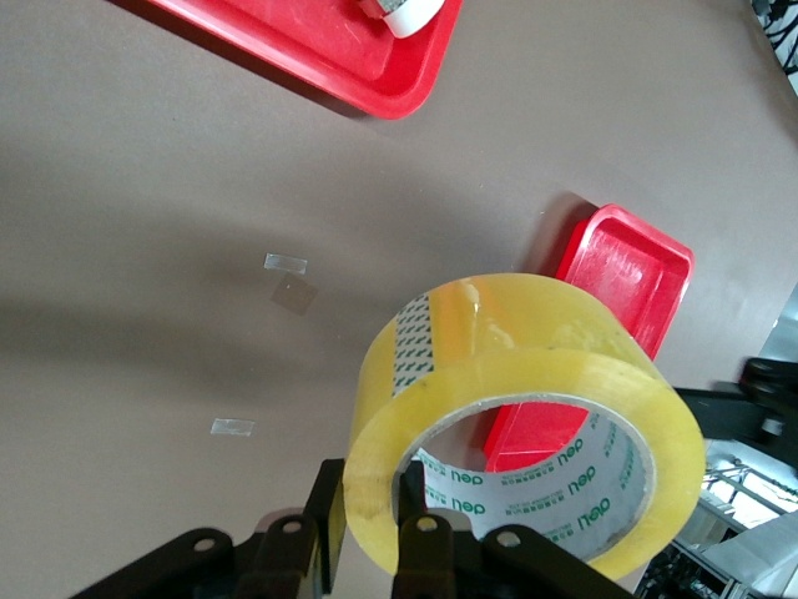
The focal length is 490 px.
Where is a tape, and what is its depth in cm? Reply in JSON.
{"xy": [480, 343], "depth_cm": 12.6}
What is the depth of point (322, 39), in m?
0.30
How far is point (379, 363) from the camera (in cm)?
15.0
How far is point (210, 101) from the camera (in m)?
0.28
